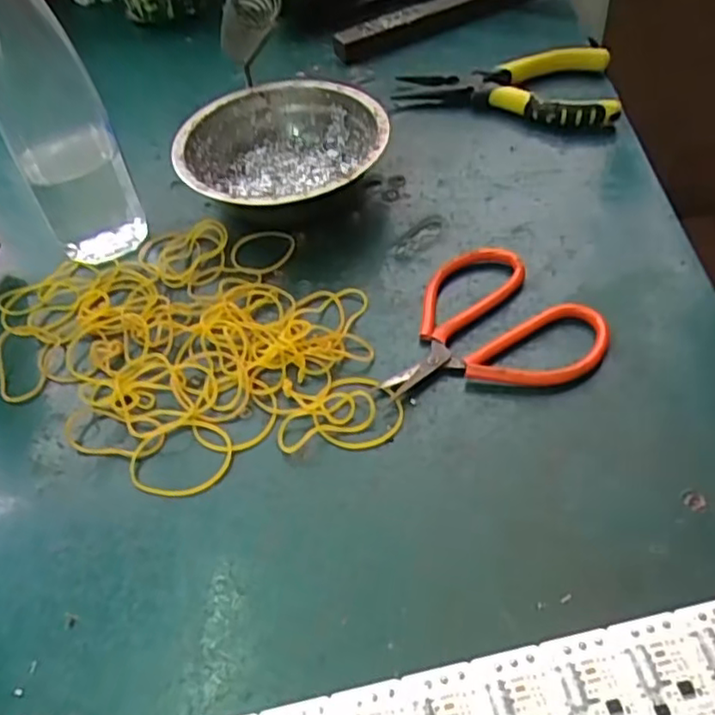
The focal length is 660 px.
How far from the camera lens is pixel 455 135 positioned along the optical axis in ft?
1.44

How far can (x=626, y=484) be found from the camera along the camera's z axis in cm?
27.9

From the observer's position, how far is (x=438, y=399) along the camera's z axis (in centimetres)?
31.6

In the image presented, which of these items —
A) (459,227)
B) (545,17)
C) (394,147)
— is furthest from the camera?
(545,17)

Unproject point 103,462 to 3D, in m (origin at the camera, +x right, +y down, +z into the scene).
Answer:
(-0.117, 0.049, 0.305)

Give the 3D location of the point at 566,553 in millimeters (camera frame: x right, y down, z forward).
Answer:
(82, 77, 262)

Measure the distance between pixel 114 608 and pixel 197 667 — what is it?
43mm

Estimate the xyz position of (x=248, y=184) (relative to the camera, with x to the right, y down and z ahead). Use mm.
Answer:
(-66, -106, 405)

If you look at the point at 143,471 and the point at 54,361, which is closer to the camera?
the point at 143,471

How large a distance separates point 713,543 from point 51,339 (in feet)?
1.08

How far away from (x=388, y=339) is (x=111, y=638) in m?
0.18

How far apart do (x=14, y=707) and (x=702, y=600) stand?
255 mm

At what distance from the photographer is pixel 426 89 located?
18.12 inches

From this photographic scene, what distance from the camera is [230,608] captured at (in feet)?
0.85

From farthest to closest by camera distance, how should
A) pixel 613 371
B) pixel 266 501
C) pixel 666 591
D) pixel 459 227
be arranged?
pixel 459 227 → pixel 613 371 → pixel 266 501 → pixel 666 591

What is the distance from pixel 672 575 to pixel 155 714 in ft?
0.65

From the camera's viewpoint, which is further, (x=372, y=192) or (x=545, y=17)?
(x=545, y=17)

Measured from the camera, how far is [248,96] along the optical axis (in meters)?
0.43

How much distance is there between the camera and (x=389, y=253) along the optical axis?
14.99 inches

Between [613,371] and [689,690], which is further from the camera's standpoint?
[613,371]

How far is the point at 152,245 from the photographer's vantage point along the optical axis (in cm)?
40.2

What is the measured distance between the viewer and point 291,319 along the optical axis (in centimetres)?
34.1

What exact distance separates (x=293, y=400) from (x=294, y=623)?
10.4 cm
